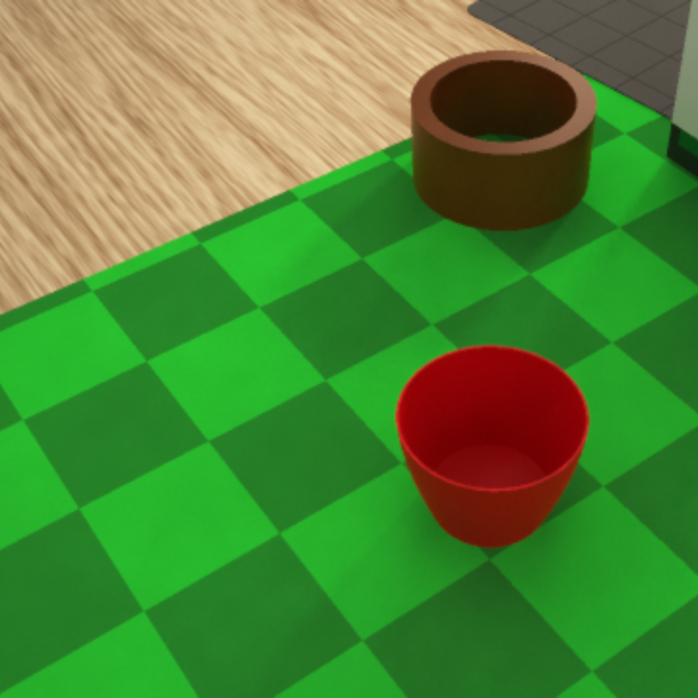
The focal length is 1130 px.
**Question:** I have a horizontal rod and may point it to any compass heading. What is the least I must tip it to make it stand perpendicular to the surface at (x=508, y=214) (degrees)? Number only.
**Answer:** 0

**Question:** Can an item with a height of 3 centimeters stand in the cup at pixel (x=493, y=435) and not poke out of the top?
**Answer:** yes

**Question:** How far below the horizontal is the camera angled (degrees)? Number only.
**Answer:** 45

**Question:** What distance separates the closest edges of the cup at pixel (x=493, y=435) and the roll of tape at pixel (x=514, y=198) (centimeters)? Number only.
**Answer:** 13

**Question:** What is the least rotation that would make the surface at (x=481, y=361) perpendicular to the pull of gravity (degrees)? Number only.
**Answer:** 83

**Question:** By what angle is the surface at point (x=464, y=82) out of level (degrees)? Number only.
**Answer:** 90

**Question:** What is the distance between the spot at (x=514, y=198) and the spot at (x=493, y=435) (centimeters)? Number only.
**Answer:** 15

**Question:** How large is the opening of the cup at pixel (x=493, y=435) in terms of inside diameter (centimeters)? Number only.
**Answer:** 7

